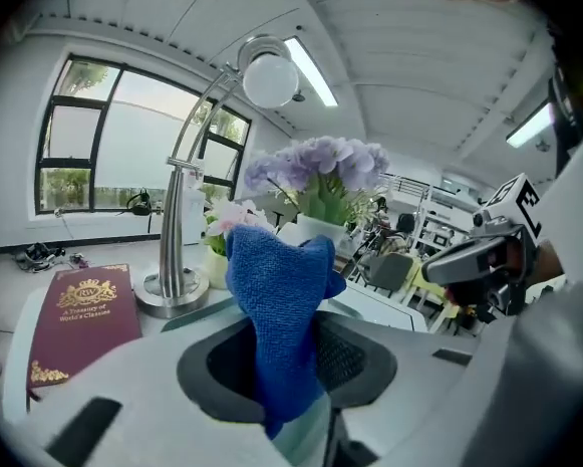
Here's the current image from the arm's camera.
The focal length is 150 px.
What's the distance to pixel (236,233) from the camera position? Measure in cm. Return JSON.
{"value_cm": 8.9}
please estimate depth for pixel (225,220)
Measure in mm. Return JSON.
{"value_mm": 266}
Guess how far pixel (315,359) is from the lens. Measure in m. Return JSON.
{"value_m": 0.082}
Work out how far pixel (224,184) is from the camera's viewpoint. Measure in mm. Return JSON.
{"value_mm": 2920}
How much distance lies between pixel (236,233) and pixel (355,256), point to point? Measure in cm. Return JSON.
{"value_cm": 184.6}
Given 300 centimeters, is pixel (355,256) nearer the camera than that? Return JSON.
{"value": true}
